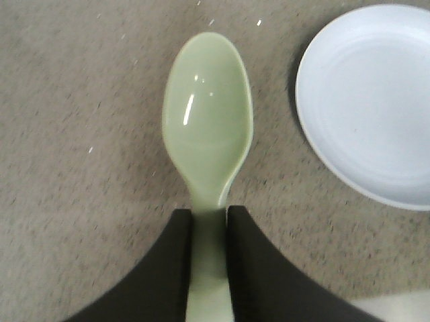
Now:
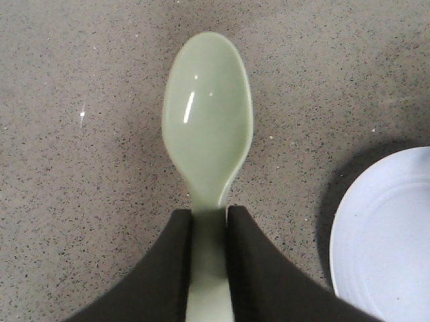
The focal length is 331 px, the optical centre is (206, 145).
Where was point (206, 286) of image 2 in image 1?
moved
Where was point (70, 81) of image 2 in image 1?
out of view
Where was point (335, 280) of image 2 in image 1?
[307, 107]
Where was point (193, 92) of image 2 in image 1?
moved
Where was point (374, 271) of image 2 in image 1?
[343, 106]
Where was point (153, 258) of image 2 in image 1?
on the gripper
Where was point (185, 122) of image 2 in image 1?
moved
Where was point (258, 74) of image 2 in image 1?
out of view
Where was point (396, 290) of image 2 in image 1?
[362, 122]
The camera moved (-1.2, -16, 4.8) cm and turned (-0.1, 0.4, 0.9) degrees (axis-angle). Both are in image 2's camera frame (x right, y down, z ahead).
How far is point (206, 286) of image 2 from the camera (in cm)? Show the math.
Same point in image 1: it moved, so can't triangulate
Depth by eye ≈ 11.6 cm
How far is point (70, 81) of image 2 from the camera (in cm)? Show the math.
Same point in image 1: out of view, so can't triangulate
Depth by eye ≈ 38.6 cm
